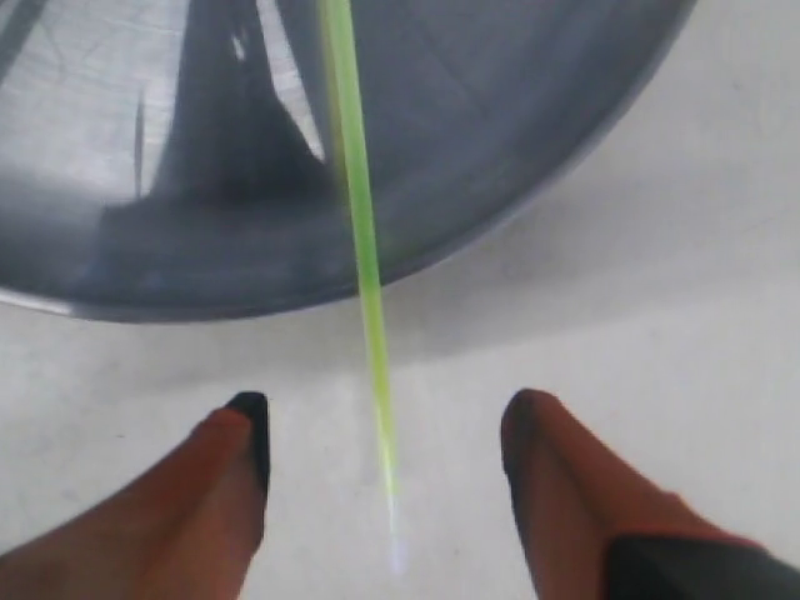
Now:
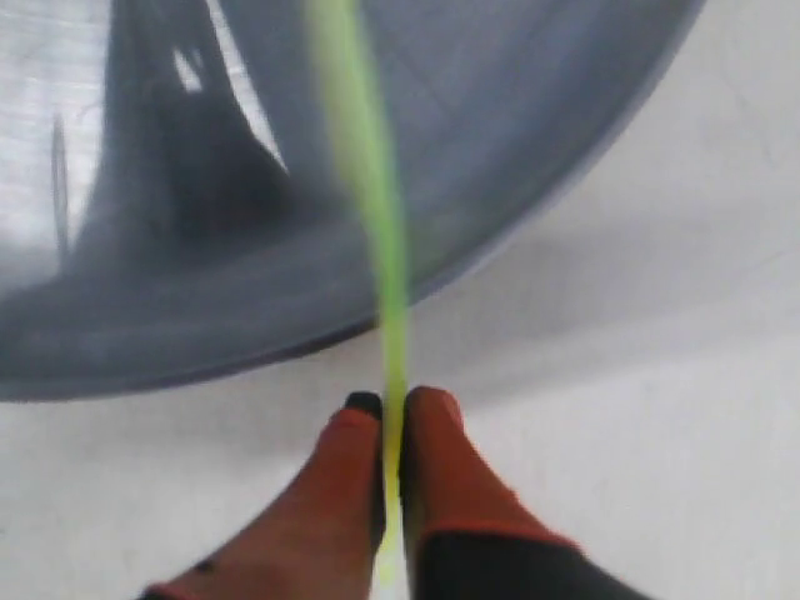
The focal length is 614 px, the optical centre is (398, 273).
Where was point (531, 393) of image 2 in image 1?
[541, 334]
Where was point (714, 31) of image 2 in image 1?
[702, 21]
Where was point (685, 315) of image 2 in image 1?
[679, 270]
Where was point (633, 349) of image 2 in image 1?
[631, 299]
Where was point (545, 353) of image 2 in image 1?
[554, 299]
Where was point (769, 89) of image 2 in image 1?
[753, 71]
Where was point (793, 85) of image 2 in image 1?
[775, 67]
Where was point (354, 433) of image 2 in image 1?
on the gripper
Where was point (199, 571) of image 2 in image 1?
on the gripper
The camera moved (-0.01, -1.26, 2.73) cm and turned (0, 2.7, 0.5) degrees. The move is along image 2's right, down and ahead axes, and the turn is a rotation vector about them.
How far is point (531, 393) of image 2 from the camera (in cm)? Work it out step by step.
In image 1: (541, 334)
Lens distortion: small
Without the rotation = (541, 334) rotated by (0, -2.7, -0.5) degrees = (511, 332)
Parallax in y = 332 - 393 = -61 px
Pixels from centre = 332 - 273 = 59 px
Depth = (focal length × move down - pixels from centre × move ahead) / parallax = (614 × (-1.26) - 59 × 2.73) / (-61) = (-773.64 - 161.07) / (-61) = -934.71 / (-61) = 15.3 cm
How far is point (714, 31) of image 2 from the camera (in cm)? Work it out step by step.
In image 1: (702, 21)
Lens distortion: small
Without the rotation = (702, 21) rotated by (0, -2.7, -0.5) degrees = (665, 24)
Parallax in x = 665 - 714 = -49 px
Pixels from centre = 665 - 398 = 267 px
Depth = (focal length × move right - pixels from centre × move ahead) / parallax = (614 × (-0.01) - 267 × 2.73) / (-49) = (-6.14 - 728.91) / (-49) = -735.05 / (-49) = 15.0 cm
